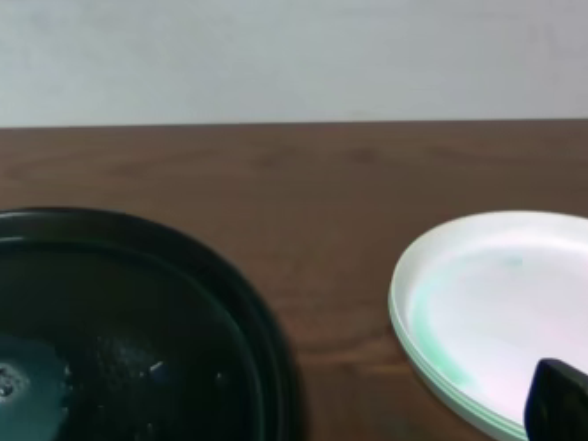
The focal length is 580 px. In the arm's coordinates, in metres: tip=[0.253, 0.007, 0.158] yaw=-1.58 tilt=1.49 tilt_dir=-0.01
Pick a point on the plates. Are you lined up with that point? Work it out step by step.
Plates: at (585, 324)
Where the gripper would land if lowered straight down: below the picture
Error right in the picture ~ 0.190 m
Error up in the picture ~ 0.185 m
Picture right, in the arm's axes = (cos(yaw), sin(yaw)) = (cos(-1.58), sin(-1.58)) = (-0.009, -1.000)
Picture up, in the arm's axes = (-sin(yaw), cos(yaw)) = (1.000, -0.009)
Move = error right * picture right + error up * picture up = 0.190 * (-0.009, -1.000) + 0.185 * (1.000, -0.009) = (0.183, -0.192) m
Goal = tip + move = (0.253, 0.007) + (0.183, -0.192) = (0.436, -0.185) m
Length of the move = sqrt(0.183**2 + (-0.192)**2) = 0.265 m
Lined up (within 0.02 m)? 0.265 >= 0.02, so no
